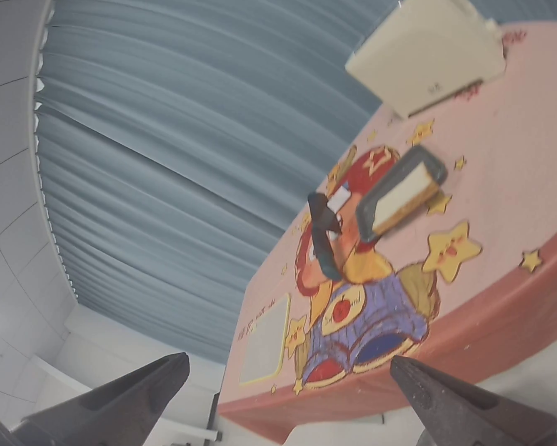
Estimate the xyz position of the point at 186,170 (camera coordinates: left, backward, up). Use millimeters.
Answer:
(546, -1244, 318)

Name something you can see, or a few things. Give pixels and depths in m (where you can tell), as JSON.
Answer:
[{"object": "teal handle", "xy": [322, 235], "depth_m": 0.356}, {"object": "cream toaster", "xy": [429, 56]}]

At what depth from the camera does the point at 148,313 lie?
7.963 ft

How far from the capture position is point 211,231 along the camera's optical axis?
1.497m

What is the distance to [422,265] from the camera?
0.199 meters

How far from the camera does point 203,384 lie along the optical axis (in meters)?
2.771

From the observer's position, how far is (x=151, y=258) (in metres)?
1.764

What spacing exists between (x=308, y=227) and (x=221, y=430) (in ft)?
11.073

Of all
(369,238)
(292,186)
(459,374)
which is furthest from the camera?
(292,186)

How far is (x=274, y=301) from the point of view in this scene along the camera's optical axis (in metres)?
0.560

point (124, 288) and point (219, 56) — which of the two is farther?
point (124, 288)

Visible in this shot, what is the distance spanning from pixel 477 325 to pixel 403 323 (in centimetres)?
7.6

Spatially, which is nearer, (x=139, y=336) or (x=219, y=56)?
(x=219, y=56)

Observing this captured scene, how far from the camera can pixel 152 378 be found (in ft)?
0.204

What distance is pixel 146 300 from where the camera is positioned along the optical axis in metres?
2.225

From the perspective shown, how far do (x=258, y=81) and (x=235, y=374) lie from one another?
3.961 ft

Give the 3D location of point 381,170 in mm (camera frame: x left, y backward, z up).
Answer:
(-191, -377, 103)

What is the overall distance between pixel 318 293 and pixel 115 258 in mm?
2251
